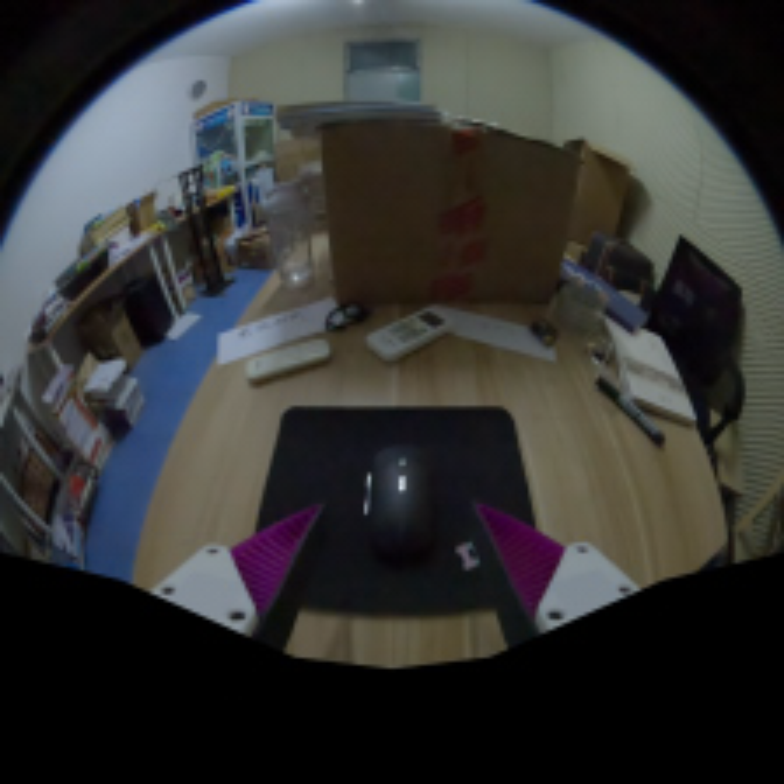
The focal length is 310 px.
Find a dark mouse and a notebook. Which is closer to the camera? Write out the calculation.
Dark mouse: pixel (400, 505), depth: about 22.2 cm
Notebook: pixel (649, 372), depth: about 36.9 cm
Comparison: 22.2 < 36.9
Closer to the camera: dark mouse
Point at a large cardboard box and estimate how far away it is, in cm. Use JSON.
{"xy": [418, 215], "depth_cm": 38.7}
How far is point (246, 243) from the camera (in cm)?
234.3
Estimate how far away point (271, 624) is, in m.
0.065
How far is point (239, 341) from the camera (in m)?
0.449
